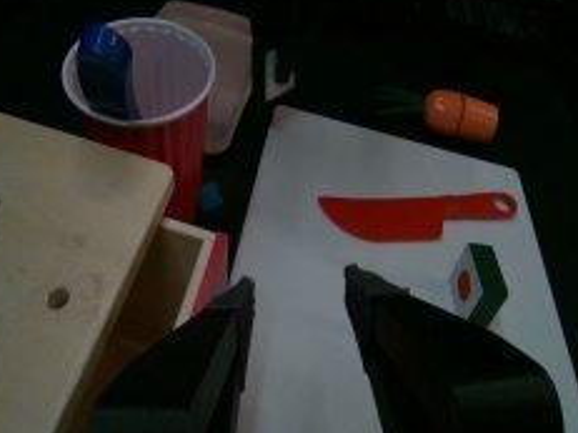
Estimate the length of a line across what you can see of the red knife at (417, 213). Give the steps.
Real size ~ 3.4 cm
Endpoints: (417, 199), (418, 239)
Size in pixels = sqrt((418 - 417)**2 + (239 - 199)**2) = 40 px
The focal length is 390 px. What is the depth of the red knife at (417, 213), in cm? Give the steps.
Distance from the camera = focal length * real size / size in pixels = 390 * 3.4 / 40 = 33.1 cm
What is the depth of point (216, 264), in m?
0.198
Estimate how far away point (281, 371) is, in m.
0.266
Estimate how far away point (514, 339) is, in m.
0.299
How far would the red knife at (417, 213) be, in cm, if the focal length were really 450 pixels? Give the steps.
Distance from the camera = focal length * real size / size in pixels = 450 * 3.4 / 40 = 38.2 cm
